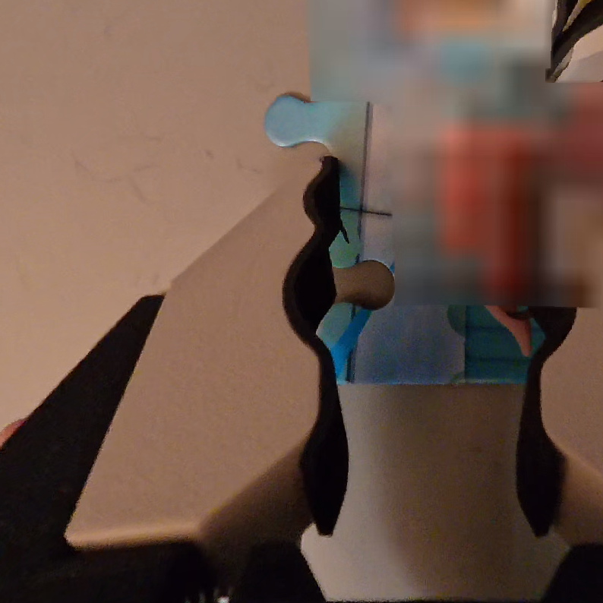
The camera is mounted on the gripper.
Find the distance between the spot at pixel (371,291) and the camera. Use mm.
156 millimeters

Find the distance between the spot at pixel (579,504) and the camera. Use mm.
67 millimeters

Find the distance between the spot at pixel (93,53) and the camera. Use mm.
162 millimeters

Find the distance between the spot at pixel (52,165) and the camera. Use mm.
167 millimeters

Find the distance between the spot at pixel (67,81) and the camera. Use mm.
163 millimeters

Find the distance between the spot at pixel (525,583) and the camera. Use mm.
157 millimeters

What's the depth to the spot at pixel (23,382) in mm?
174 millimeters

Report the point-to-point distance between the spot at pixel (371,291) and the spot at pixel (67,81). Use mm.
91 millimeters

